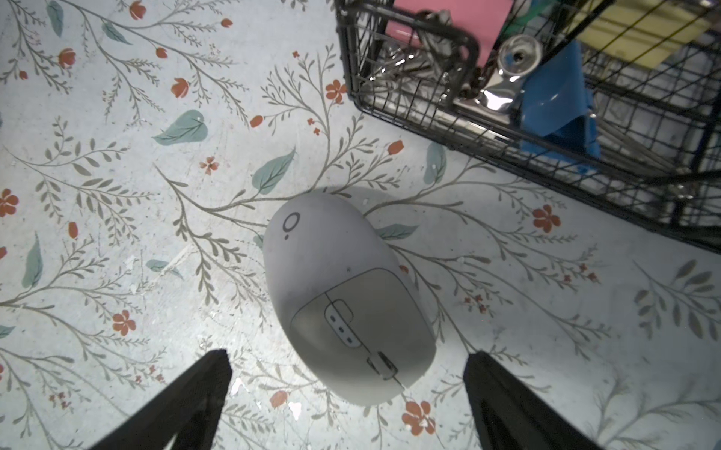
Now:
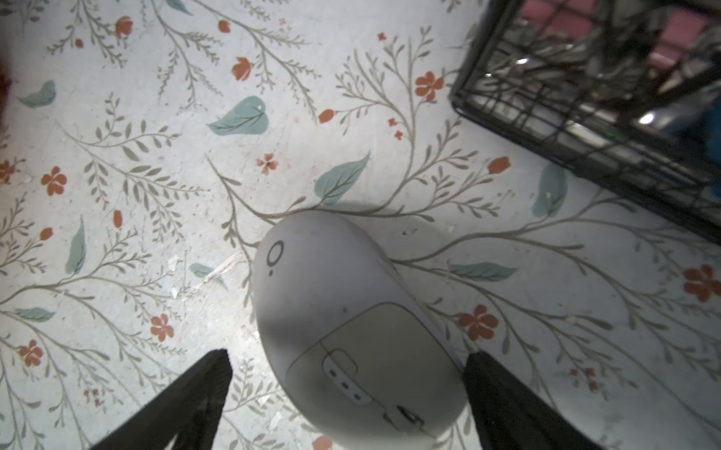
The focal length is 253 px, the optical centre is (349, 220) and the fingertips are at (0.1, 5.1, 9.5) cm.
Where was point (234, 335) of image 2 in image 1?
[192, 318]
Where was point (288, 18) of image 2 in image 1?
[217, 43]
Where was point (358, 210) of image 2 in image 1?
[290, 195]
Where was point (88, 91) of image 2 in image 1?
[35, 117]
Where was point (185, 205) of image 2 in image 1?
[137, 210]
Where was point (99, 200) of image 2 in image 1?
[53, 215]
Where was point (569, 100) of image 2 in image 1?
[437, 94]
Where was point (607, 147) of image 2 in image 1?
[466, 126]
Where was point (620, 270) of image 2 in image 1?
[490, 217]
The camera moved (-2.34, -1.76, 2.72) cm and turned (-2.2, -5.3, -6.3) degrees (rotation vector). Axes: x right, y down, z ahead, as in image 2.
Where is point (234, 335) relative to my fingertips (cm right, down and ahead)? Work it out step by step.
Same point in image 1: (192, 318)
Lens distortion: small
Without the rotation = (192, 318) rotated by (2.2, 5.3, 6.3) degrees = (216, 287)
Parallax in y = 287 - 335 = -48 px
Pixels from centre = 287 - 220 = 67 px
Depth = (focal length * move down - pixels from centre * move ahead) / parallax = (253 * (-1.76) - 67 * 2.72) / (-48) = (-445.28 - 182.24) / (-48) = -627.52 / (-48) = 13.1 cm
Right of the camera: about -6.0 cm
Down from the camera: about 5.6 cm
From the fingertips = (right, down, depth) - fingertips = (-6.0, 5.6, 13.1) - (0.1, 5.1, 9.5) = (-6.1, 0.5, 3.6) cm
Would the fingertips close on that exact spot? no
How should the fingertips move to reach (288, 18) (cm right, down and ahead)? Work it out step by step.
Same point in image 1: (217, 43)
Lens distortion: small
Without the rotation = (217, 43) rotated by (2.2, 5.3, 6.3) degrees = (262, 23)
Parallax in x = 262 - 288 = -26 px
Pixels from centre = 262 - 349 = -87 px
Depth = (focal length * move right - pixels from centre * move ahead) / parallax = (253 * (-2.34) - (-87) * 2.72) / (-26) = (-592.02 - (-236.64)) / (-26) = -355.38 / (-26) = 13.7 cm
Right of the camera: about -3.3 cm
Down from the camera: about -10.3 cm
From the fingertips = (right, down, depth) - fingertips = (-3.3, -10.3, 13.7) - (0.1, 5.1, 9.5) = (-3.4, -15.4, 4.2) cm
Would the fingertips close on that exact spot? no
